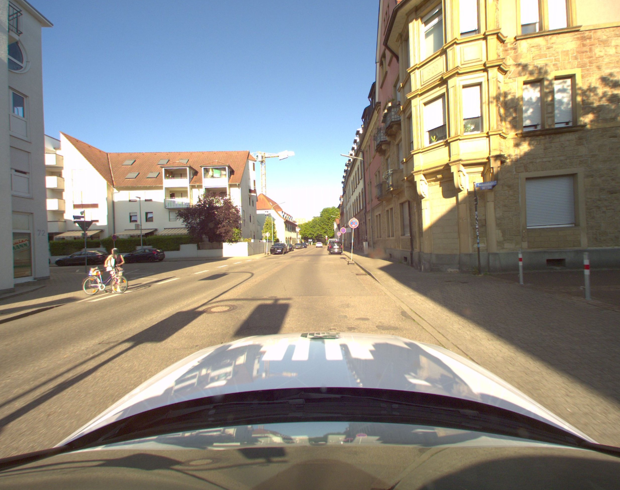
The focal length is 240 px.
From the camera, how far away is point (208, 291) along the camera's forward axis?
9155 millimetres

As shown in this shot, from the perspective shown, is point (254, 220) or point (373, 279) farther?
point (254, 220)

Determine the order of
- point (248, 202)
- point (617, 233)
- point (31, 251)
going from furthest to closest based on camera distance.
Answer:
point (248, 202)
point (31, 251)
point (617, 233)

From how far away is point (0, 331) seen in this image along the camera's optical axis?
606 cm

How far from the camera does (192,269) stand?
58.0ft

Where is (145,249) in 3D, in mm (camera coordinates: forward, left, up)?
(28805, 19092, -493)

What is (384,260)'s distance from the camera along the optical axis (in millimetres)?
15812

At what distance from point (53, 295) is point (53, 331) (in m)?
6.14

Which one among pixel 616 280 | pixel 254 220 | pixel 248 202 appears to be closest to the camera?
pixel 616 280

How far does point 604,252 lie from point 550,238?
5.37 ft

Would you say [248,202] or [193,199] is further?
[248,202]

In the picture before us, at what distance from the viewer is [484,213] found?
8681 millimetres

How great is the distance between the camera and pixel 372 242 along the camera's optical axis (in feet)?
68.8

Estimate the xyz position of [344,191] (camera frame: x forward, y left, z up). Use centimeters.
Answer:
(4740, -678, 1042)

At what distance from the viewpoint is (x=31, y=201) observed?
12.5 m

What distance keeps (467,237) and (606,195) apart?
4599 millimetres

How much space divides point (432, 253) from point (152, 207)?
34.6 metres

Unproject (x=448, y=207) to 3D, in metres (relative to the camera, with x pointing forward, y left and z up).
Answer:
(9.23, -5.40, 1.43)

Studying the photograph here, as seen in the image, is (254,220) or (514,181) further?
(254,220)

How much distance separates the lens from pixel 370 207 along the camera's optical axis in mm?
20882

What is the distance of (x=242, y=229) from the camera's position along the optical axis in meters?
33.0

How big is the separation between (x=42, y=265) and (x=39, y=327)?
926 cm

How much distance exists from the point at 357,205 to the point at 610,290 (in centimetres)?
2666
